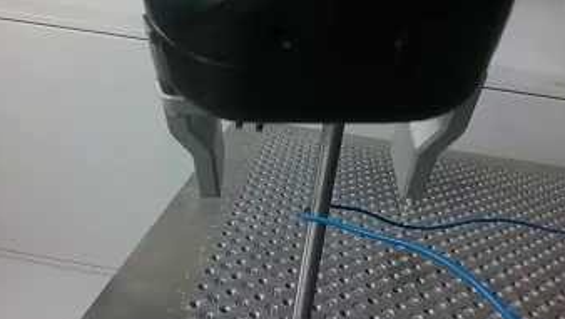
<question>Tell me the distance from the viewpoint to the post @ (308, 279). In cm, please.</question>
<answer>It's 30.3 cm away.</answer>
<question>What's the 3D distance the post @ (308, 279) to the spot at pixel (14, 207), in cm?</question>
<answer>Estimated: 135.9 cm.</answer>
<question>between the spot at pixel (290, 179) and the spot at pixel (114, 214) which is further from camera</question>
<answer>The farther one is the spot at pixel (114, 214).</answer>
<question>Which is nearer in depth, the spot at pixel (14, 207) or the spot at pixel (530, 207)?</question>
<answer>Pretty sure it's the spot at pixel (530, 207).</answer>
